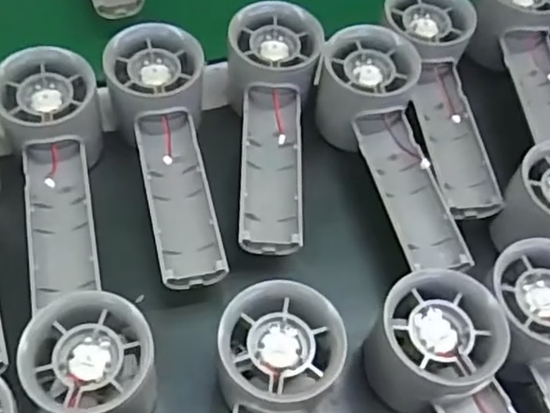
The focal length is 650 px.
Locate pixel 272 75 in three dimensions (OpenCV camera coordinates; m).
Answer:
(-0.002, -0.078, 0.393)

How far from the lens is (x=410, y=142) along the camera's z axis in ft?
1.278

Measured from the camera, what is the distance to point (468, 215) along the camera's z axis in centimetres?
37.6

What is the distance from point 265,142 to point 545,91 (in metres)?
0.185

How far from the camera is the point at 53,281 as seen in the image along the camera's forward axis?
0.332 meters

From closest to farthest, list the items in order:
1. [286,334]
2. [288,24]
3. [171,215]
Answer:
[286,334] < [171,215] < [288,24]

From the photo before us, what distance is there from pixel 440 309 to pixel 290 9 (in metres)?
0.200

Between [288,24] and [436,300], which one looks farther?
[288,24]

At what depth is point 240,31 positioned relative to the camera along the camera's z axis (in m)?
0.402

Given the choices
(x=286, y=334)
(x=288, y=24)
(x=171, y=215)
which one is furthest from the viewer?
(x=288, y=24)

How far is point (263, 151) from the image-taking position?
38.3 centimetres

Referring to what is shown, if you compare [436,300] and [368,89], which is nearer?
[436,300]

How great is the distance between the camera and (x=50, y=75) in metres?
0.371

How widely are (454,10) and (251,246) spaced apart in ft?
0.682

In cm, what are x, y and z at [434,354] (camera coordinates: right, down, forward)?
(7.3, 6.9, 30.0)

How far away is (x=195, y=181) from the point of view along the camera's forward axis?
0.373 metres

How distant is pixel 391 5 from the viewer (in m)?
0.419

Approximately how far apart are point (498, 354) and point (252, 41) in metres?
0.229

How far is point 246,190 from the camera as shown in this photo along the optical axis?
36.1 cm

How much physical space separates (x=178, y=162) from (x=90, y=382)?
141 millimetres

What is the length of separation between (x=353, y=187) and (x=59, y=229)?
0.181 m

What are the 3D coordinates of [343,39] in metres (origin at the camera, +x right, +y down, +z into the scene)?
(0.040, -0.099, 0.394)

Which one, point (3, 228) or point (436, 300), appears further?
point (3, 228)
